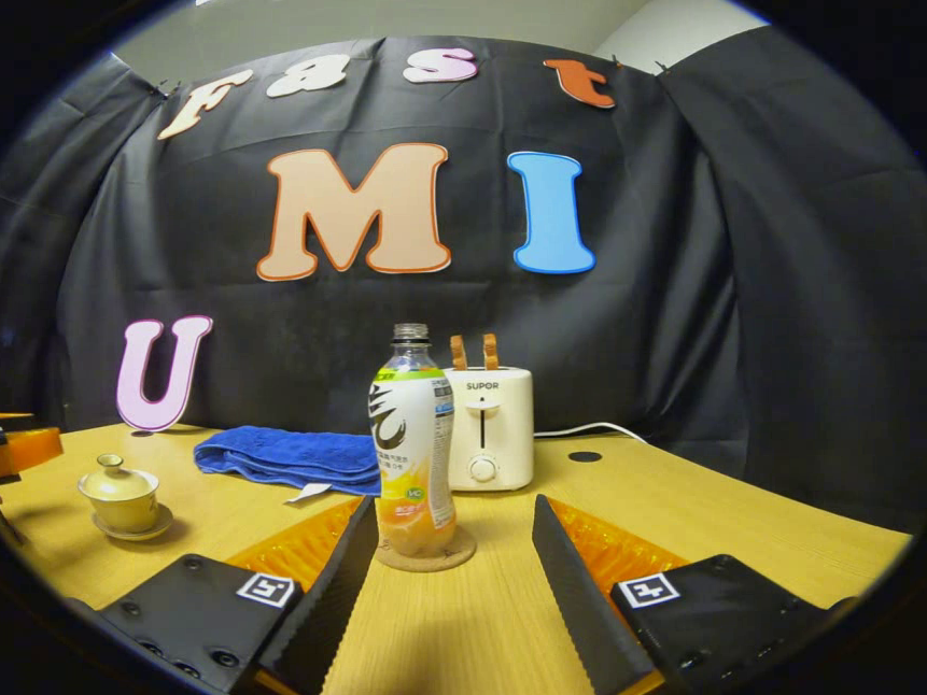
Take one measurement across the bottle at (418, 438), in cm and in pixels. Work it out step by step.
Actual span ≈ 5.7 cm
Opposite edges: (374, 440), (451, 438)
Apparent span = √((451 - 374)² + (440 - 438)²) = 77 px
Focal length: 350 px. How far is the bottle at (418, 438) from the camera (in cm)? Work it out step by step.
Depth = focal length · actual span / apparent span = 350 · 5.7 / 77 = 25.9 cm
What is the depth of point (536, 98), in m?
0.657
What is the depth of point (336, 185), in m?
0.635
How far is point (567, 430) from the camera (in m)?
0.698
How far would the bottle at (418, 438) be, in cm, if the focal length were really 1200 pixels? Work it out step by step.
Depth = focal length · actual span / apparent span = 1200 · 5.7 / 77 = 88.8 cm
